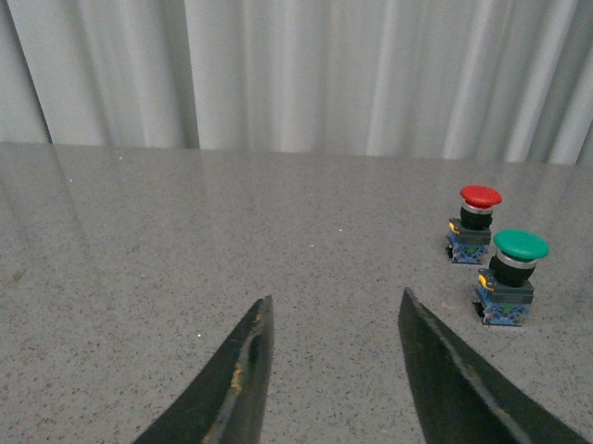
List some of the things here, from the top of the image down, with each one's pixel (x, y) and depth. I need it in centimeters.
red push button: [482, 197], 35.2 cm
green push button: [522, 245], 27.6 cm

